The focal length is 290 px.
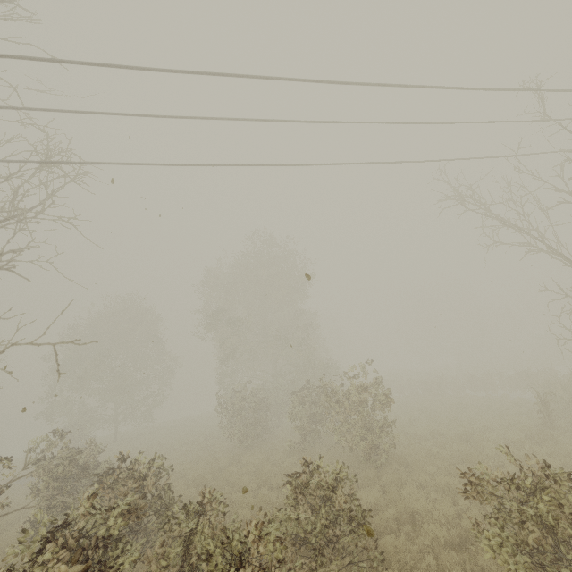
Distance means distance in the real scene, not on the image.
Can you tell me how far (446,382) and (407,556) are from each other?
2431 centimetres

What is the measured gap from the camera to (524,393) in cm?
2258

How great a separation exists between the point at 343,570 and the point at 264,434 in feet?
55.0

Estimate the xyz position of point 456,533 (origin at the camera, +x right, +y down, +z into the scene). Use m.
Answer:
(4.11, 5.97, 6.91)

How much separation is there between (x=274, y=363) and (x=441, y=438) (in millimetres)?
16827

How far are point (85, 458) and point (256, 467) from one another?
7.47m

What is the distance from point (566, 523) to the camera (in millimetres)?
4441

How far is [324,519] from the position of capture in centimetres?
576

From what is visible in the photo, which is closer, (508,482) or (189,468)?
(508,482)

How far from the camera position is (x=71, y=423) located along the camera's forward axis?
1081 inches

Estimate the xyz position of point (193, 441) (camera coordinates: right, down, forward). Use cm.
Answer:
(-718, 1204, 2220)

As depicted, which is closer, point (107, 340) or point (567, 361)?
point (107, 340)

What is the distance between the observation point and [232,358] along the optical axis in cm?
2558

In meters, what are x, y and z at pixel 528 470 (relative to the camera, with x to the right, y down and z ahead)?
(4.21, 3.20, 4.96)

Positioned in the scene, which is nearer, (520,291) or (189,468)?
(189,468)

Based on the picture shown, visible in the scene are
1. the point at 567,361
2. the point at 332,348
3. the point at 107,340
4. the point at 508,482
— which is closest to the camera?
the point at 508,482

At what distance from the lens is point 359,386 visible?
11.9m

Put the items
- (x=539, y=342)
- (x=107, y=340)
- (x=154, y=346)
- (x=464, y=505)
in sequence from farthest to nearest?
(x=539, y=342)
(x=154, y=346)
(x=107, y=340)
(x=464, y=505)
